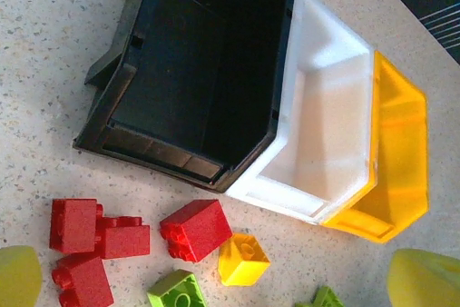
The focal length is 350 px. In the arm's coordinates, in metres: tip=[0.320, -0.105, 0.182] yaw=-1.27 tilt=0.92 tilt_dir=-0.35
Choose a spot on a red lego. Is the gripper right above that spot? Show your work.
Red lego: pixel (194, 231)
Going straight down, the gripper lands at: (59, 235)
Gap right in the image ≈ 0.092 m
Gap up in the image ≈ 0.001 m
Image right, in the arm's axes = (cos(yaw), sin(yaw)) = (cos(-1.27), sin(-1.27)) = (0.296, -0.955)
Image up, in the arm's axes = (-sin(yaw), cos(yaw)) = (0.955, 0.296)
Move = gap right × image right + gap up × image up = 0.092 × (0.296, -0.955) + 0.001 × (0.955, 0.296) = (0.028, -0.088) m
Goal = tip + move = (0.320, -0.105) + (0.028, -0.088) = (0.348, -0.193) m
Length of the move = √(0.028² + (-0.088)²) = 0.092 m
Lined up (within 0.02 m)? 0.092 ≥ 0.02, so no
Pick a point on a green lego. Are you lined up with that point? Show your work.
Green lego: pixel (176, 299)
Going straight down, the gripper lands at: (59, 235)
Gap right in the image ≈ 0.085 m
Gap up in the image ≈ -0.046 m
Image right, in the arm's axes = (cos(yaw), sin(yaw)) = (cos(-1.27), sin(-1.27)) = (0.296, -0.955)
Image up, in the arm's axes = (-sin(yaw), cos(yaw)) = (0.955, 0.296)
Move = gap right × image right + gap up × image up = 0.085 × (0.296, -0.955) + (-0.046) × (0.955, 0.296) = (-0.019, -0.095) m
Goal = tip + move = (0.320, -0.105) + (-0.019, -0.095) = (0.301, -0.200) m
Length of the move = √((-0.019)² + (-0.095)²) = 0.097 m
Lined up (within 0.02 m)? 0.097 ≥ 0.02, so no
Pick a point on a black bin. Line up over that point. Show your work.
Black bin: pixel (188, 77)
Going straight down, the gripper lands at: (59, 235)
Gap right in the image ≈ 0.102 m
Gap up in the image ≈ 0.129 m
Image right, in the arm's axes = (cos(yaw), sin(yaw)) = (cos(-1.27), sin(-1.27)) = (0.296, -0.955)
Image up, in the arm's axes = (-sin(yaw), cos(yaw)) = (0.955, 0.296)
Move = gap right × image right + gap up × image up = 0.102 × (0.296, -0.955) + 0.129 × (0.955, 0.296) = (0.153, -0.059) m
Goal = tip + move = (0.320, -0.105) + (0.153, -0.059) = (0.473, -0.164) m
Length of the move = √(0.153² + (-0.059)²) = 0.164 m
Already lined up (within 0.02 m)? 0.164 ≥ 0.02, so no
